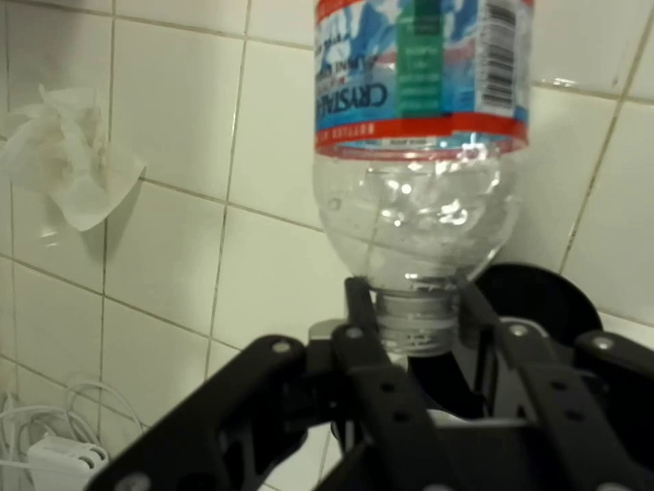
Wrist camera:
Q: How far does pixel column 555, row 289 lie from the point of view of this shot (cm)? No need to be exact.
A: 24 cm
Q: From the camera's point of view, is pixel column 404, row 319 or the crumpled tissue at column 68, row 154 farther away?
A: the crumpled tissue at column 68, row 154
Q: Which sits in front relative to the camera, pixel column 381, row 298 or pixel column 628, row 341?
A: pixel column 628, row 341
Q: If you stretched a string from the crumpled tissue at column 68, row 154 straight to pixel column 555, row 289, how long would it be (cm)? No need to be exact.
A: 34 cm
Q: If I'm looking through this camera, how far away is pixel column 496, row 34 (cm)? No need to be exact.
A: 13 cm
